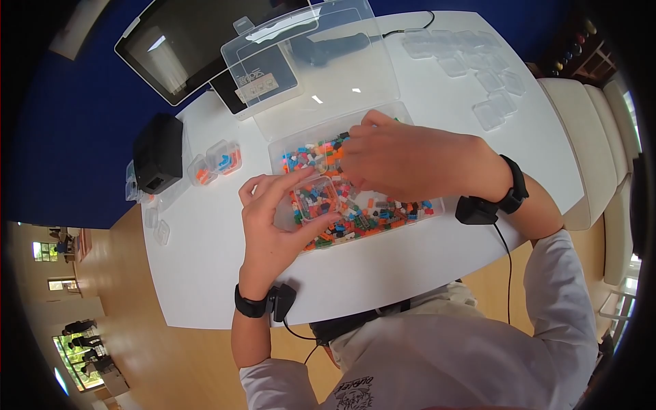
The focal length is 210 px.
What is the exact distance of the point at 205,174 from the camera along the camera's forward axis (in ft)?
1.181

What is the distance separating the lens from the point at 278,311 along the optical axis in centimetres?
29.6

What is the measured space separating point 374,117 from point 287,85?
20.9 cm

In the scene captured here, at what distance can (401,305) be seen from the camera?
366 millimetres

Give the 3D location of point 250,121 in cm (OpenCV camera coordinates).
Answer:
(-16.3, -17.7, 38.8)

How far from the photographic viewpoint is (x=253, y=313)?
0.266 m

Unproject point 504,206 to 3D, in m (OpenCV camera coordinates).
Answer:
(0.200, 0.000, 0.176)

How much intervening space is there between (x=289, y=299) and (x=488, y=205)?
30.9 centimetres

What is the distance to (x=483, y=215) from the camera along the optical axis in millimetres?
206

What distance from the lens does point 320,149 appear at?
339 mm

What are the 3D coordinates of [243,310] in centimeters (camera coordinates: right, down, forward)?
(-12.7, 15.5, 26.7)

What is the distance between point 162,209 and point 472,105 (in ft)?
2.482

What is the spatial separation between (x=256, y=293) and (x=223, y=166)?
238mm

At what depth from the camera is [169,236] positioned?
0.424m

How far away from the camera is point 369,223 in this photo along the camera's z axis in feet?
1.004

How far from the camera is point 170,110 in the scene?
0.428 m

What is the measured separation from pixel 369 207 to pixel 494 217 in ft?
0.621
